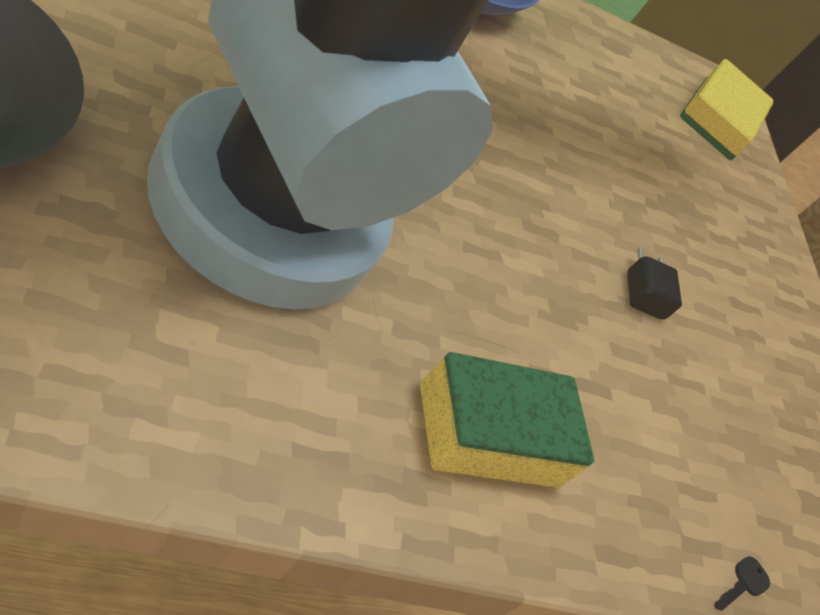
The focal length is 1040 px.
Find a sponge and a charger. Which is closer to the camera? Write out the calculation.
Sponge: pixel (504, 421), depth ≈ 57.0 cm
Charger: pixel (653, 286), depth ≈ 73.1 cm
Compare the depths: 57.0 < 73.1
Closer to the camera: sponge
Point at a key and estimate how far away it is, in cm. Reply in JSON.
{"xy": [746, 581], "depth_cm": 64.0}
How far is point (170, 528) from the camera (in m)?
0.478
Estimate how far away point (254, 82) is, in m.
0.512
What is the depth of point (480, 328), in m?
0.656
